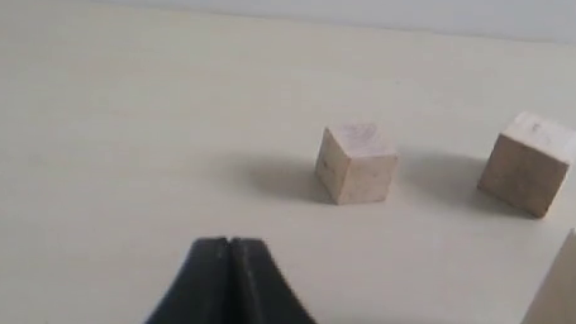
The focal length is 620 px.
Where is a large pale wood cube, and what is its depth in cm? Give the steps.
Location: (536, 152)
Edges: (510, 202), (550, 121)
Apparent size = sqrt((550 - 510)^2 + (202 - 121)^2) = 90 px
Real size: about 6.8 cm
Distance = focal length * real size / apparent size = 620 * 6.8 / 90 = 46.8 cm
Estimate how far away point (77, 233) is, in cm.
38.0
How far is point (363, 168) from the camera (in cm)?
41.9
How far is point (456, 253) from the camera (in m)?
0.407
